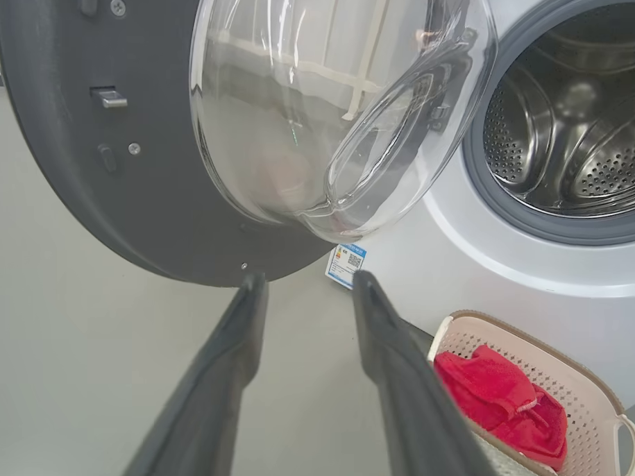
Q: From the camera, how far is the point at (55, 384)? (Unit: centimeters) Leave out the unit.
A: 47.9
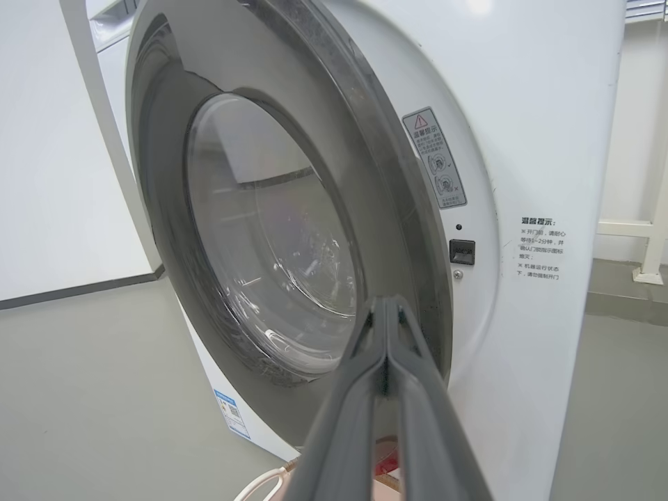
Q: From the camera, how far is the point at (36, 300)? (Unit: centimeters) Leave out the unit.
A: 143.7
